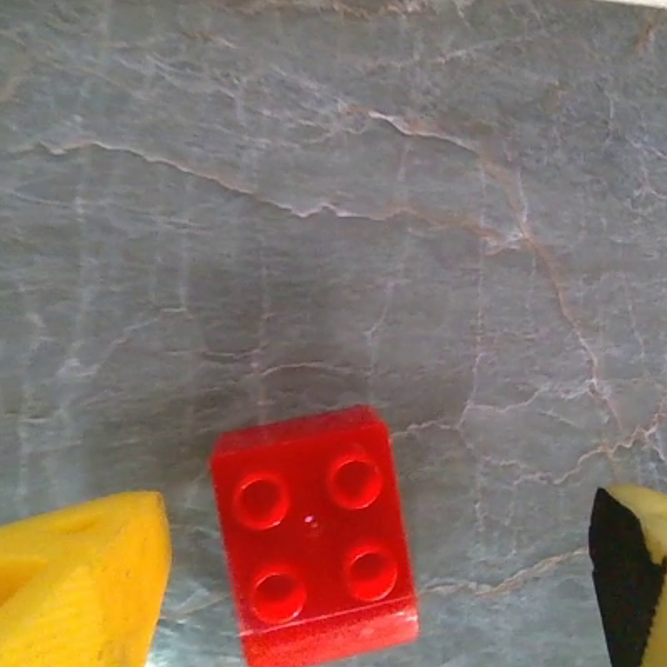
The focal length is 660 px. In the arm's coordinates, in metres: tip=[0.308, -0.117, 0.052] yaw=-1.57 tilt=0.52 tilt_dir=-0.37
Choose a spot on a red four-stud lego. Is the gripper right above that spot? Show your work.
Red four-stud lego: at (315, 541)
Where the gripper would land: (353, 487)
Offset right in the image ≈ -0.006 m
Offset up in the image ≈ -0.009 m
Image right, in the arm's axes = (cos(yaw), sin(yaw)) = (cos(-1.57), sin(-1.57)) = (0.001, -1.000)
Image up, in the arm's axes = (-sin(yaw), cos(yaw)) = (1.000, 0.001)
Move = offset right × image right + offset up × image up = -0.006 × (0.001, -1.000) + (-0.009) × (1.000, 0.001) = (-0.009, 0.006) m
New position = tip + move = (0.308, -0.117) + (-0.009, 0.006) = (0.299, -0.111) m
Length of the move = √((-0.009)² + 0.006²) = 0.011 m
Lined up (within 0.02 m)? 0.011 < 0.02, so yes
